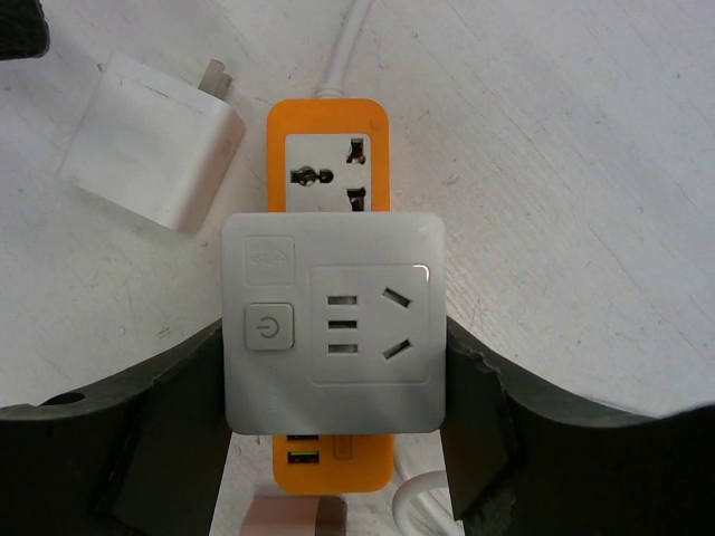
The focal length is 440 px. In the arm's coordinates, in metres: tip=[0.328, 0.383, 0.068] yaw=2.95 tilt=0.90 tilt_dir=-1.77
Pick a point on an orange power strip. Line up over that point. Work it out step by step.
Orange power strip: at (330, 168)
Where the gripper would land: (339, 323)
Error right in the picture ≈ -0.005 m
Error up in the picture ≈ 0.058 m
Picture right, in the arm's axes = (cos(yaw), sin(yaw)) = (cos(2.95), sin(2.95)) = (-0.982, 0.190)
Picture up, in the arm's axes = (-sin(yaw), cos(yaw)) = (-0.190, -0.982)
Move = error right × picture right + error up × picture up = -0.005 × (-0.982, 0.190) + 0.058 × (-0.190, -0.982) = (-0.006, -0.058) m
Goal = tip + move = (0.328, 0.383) + (-0.006, -0.058) = (0.322, 0.325) m
Distance to move = √((-0.006)² + (-0.058)²) = 0.058 m
Lined up before moving (within 0.02 m)? 0.058 ≥ 0.02, so no
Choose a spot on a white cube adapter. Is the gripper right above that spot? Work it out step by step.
White cube adapter: at (335, 279)
Where the gripper would land: (339, 323)
Error right in the picture ≈ -0.001 m
Error up in the picture ≈ 0.014 m
Picture right, in the arm's axes = (cos(yaw), sin(yaw)) = (cos(2.95), sin(2.95)) = (-0.982, 0.190)
Picture up, in the arm's axes = (-sin(yaw), cos(yaw)) = (-0.190, -0.982)
Move = error right × picture right + error up × picture up = -0.001 × (-0.982, 0.190) + 0.014 × (-0.190, -0.982) = (-0.002, -0.014) m
Goal = tip + move = (0.328, 0.383) + (-0.002, -0.014) = (0.326, 0.369) m
Distance to move = √((-0.002)² + (-0.014)²) = 0.014 m
Lined up (within 0.02 m)? 0.014 < 0.02, so yes
